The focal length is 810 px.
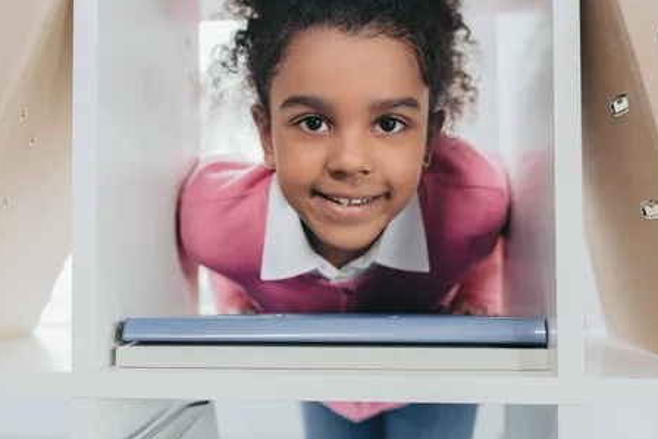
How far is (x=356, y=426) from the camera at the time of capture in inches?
45.2

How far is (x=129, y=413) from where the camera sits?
2.70 ft

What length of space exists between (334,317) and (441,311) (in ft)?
1.17

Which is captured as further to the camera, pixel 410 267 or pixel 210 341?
pixel 410 267

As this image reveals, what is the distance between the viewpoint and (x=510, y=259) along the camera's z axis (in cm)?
98

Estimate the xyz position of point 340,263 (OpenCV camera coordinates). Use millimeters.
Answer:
(14, 57, 1036)

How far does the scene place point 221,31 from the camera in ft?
3.61

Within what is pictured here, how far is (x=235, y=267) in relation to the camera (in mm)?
1061

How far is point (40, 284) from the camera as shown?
1.00 metres

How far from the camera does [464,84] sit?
1.08 m

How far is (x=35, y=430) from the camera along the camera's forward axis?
47.7 inches

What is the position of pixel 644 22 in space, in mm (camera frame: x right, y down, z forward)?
(252, -158, 646)

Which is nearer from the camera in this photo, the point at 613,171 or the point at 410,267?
the point at 613,171

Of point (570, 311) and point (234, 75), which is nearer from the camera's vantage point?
point (570, 311)

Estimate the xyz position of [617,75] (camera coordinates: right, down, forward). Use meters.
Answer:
(0.24, -0.12, 0.68)

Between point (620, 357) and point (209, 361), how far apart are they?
0.41m

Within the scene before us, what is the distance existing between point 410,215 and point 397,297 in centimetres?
11

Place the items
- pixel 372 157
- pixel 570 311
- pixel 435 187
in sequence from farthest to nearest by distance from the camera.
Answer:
pixel 435 187 → pixel 372 157 → pixel 570 311

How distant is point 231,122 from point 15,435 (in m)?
0.58

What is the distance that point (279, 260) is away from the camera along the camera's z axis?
1043 millimetres

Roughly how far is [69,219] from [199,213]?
164 millimetres

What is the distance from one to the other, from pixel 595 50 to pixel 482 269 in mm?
404

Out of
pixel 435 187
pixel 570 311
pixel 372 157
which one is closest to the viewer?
pixel 570 311
